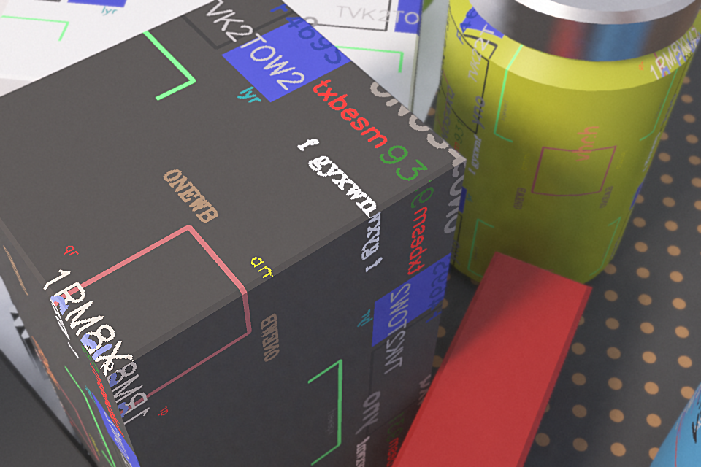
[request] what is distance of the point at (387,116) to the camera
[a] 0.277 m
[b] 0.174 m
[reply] b
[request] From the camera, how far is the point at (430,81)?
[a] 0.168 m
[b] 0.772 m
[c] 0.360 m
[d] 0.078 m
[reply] c
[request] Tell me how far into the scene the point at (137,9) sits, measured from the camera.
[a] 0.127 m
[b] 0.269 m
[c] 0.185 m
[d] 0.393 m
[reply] b
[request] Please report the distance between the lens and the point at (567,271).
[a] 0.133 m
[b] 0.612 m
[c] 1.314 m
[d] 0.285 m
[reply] d
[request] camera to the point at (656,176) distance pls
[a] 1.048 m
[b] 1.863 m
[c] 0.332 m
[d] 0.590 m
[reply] c
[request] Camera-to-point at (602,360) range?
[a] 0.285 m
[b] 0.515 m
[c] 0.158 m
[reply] a
